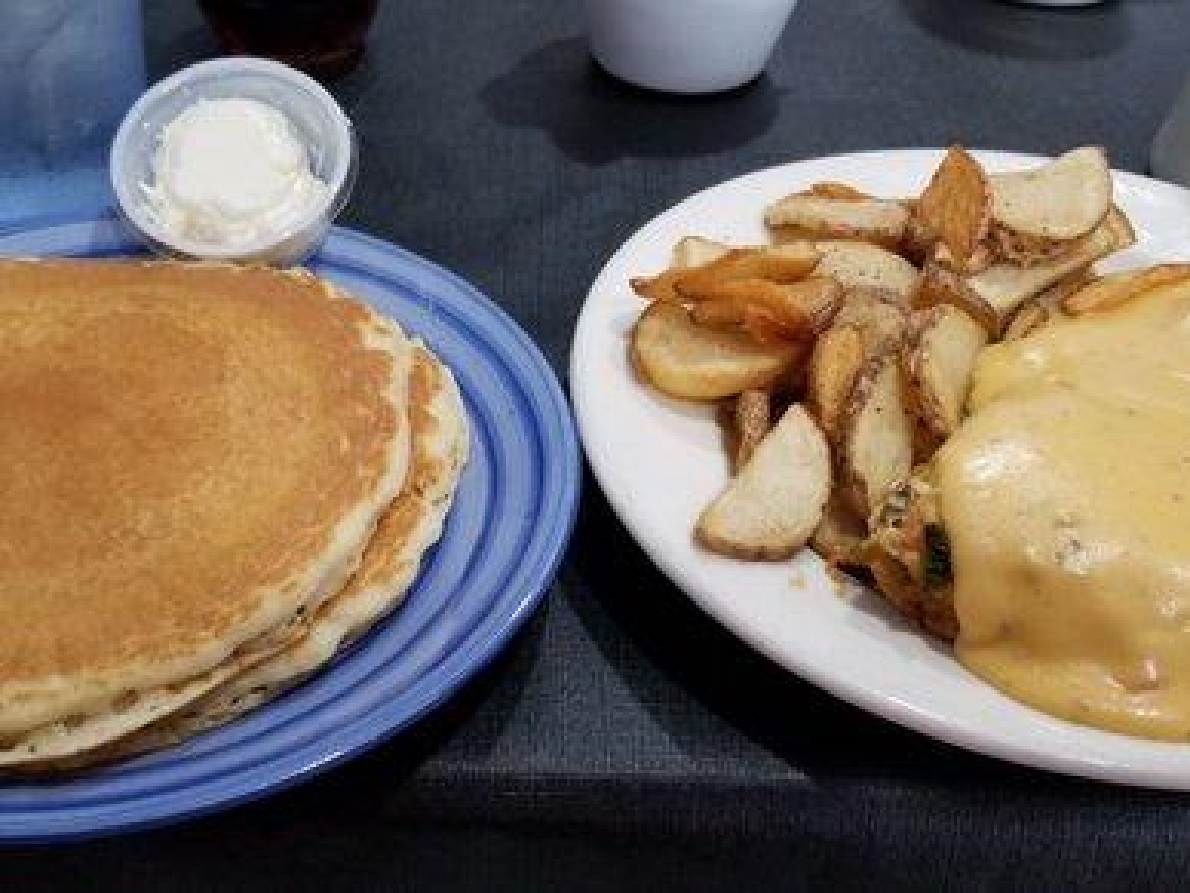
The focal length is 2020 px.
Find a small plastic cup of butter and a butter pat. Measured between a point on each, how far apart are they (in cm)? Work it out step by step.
Small plastic cup of butter: pixel (234, 164), depth ≈ 56.6 cm
Butter pat: pixel (231, 176), depth ≈ 56.4 cm
Difference across the image ≈ 0.4 cm
Depth difference = 56.6 - 56.4 = 0.2 cm
Total distance = √(difference across the image² + depth difference²) = √(0.4² + 0.2²) = 0.4 cm
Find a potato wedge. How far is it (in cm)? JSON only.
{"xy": [703, 354], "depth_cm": 51.2}
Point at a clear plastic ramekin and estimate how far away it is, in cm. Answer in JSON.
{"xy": [256, 87], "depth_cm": 58.6}
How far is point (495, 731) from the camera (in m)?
0.471
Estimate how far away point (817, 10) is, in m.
0.747
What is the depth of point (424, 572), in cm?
47.7
